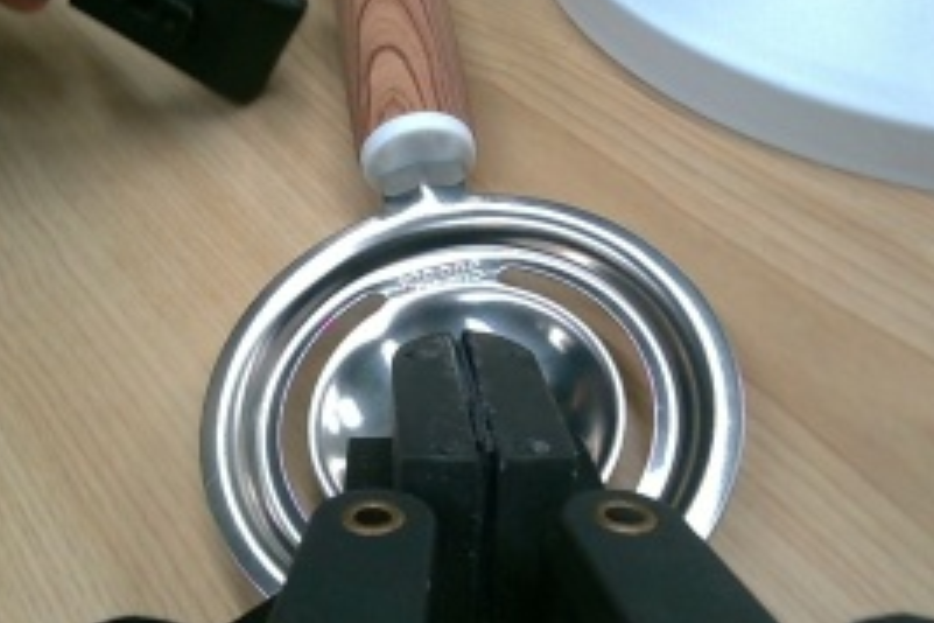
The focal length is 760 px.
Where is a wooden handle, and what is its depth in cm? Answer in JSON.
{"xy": [400, 50], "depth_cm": 13.5}
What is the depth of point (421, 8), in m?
0.142
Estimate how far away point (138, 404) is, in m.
0.129
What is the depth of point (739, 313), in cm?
12.1
